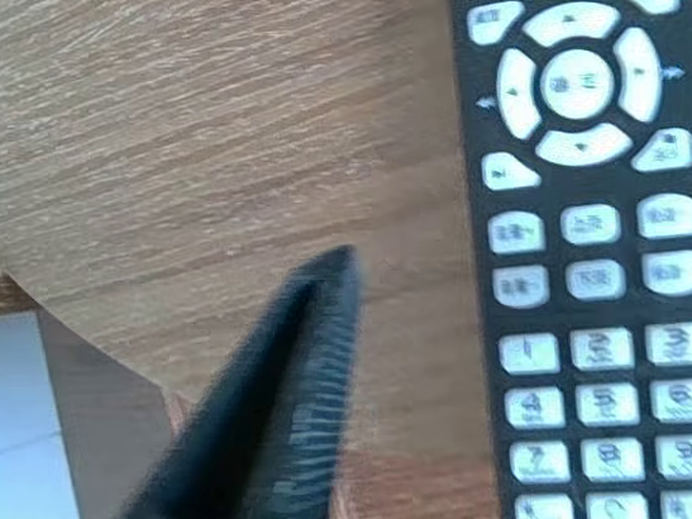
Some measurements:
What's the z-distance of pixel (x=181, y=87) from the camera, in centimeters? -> 22.4cm.
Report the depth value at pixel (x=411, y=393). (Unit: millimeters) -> 197mm.
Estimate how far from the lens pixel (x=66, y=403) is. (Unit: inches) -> 38.5in.
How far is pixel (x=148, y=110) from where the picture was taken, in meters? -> 0.229m.
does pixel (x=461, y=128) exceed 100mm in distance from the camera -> Yes.
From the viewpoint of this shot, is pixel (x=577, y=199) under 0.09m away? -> No.
